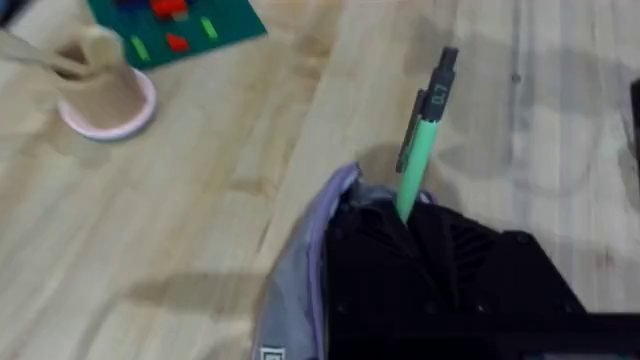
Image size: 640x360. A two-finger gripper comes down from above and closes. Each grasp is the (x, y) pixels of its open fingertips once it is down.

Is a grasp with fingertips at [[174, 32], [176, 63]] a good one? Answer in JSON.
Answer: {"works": true}

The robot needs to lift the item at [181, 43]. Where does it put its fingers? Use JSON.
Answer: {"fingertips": [[177, 30], [180, 65]]}

